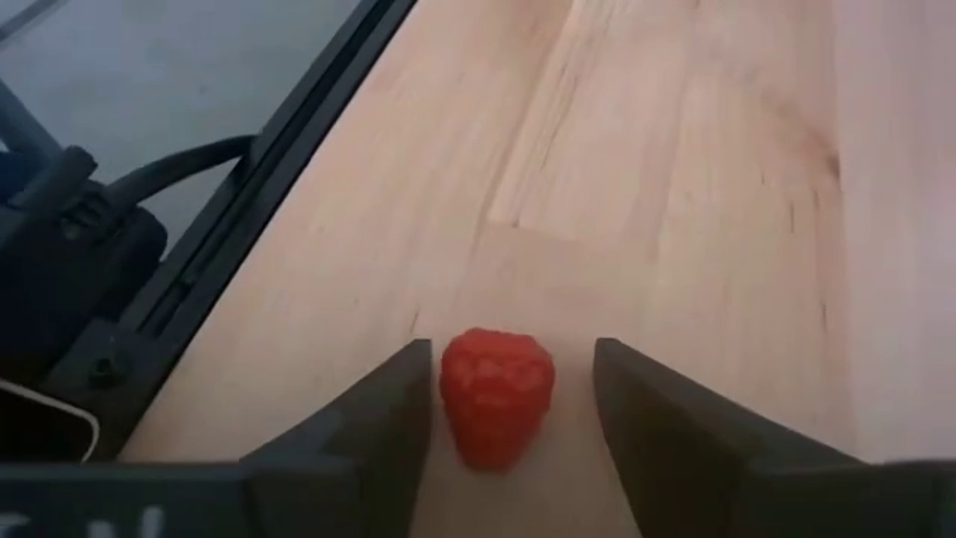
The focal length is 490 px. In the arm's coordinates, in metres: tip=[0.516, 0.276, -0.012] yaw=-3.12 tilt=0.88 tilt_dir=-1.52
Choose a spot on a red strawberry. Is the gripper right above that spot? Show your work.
Red strawberry: at (496, 395)
Spot straight below the gripper: (520, 353)
Offset right in the image ~ -0.005 m
Offset up in the image ~ -0.016 m
Image right, in the arm's axes = (cos(yaw), sin(yaw)) = (cos(-3.12), sin(-3.12)) = (-1.000, -0.022)
Image up, in the arm's axes = (-sin(yaw), cos(yaw)) = (0.022, -1.000)
Move = offset right * image right + offset up * image up = -0.005 * (-1.000, -0.022) + (-0.016) * (0.022, -1.000) = (0.005, 0.016) m
Target = tip + move = (0.516, 0.276) + (0.005, 0.016) = (0.521, 0.292) m
Length of the move = sqrt(0.005**2 + 0.016**2) = 0.017 m
Lined up (within 0.02 m)? 0.017 < 0.02, so yes
